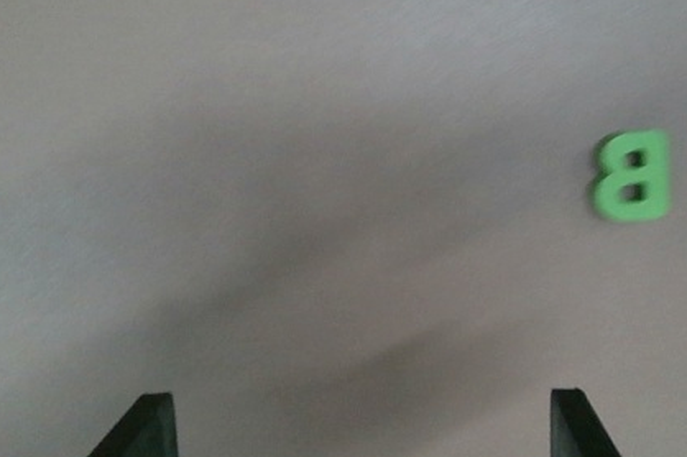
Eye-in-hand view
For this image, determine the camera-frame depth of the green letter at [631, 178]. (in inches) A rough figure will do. 9 in
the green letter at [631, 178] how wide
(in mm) 25 mm
